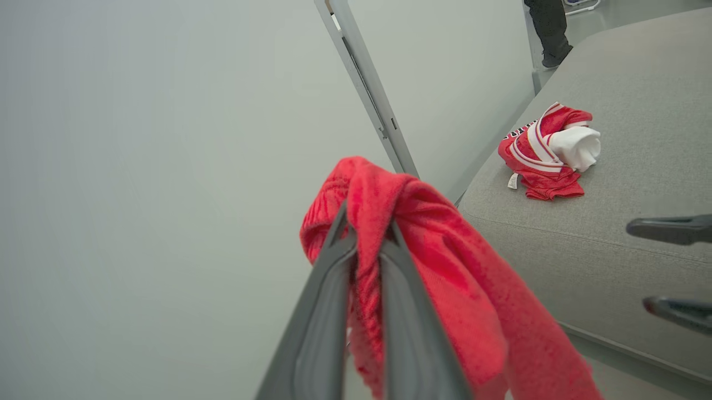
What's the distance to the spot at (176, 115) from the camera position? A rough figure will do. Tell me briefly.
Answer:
It's about 465 mm away.
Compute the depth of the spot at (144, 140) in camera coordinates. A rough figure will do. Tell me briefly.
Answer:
Its depth is about 440 mm.
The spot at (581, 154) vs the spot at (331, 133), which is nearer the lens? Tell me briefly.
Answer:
Pretty sure it's the spot at (581, 154).
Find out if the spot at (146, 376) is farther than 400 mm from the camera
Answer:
yep
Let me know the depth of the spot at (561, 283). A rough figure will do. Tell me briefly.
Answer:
Around 450 mm.
